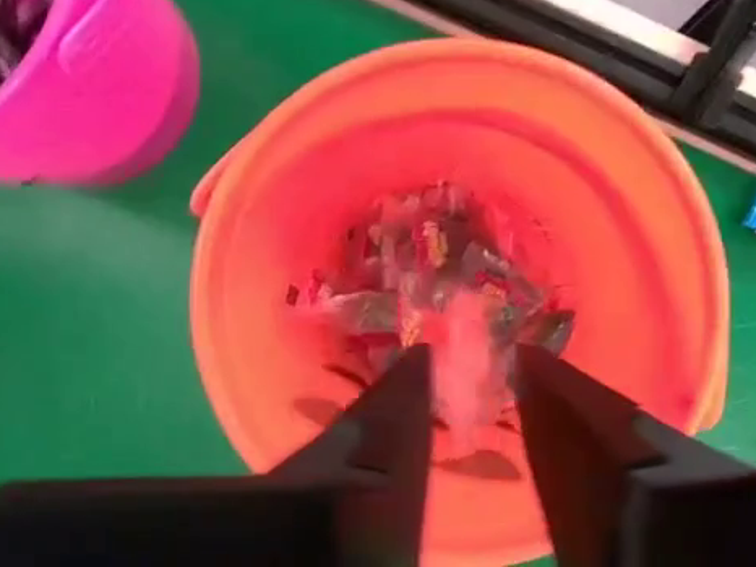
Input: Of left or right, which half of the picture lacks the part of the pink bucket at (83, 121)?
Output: right
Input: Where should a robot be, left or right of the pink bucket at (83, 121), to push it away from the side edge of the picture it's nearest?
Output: left
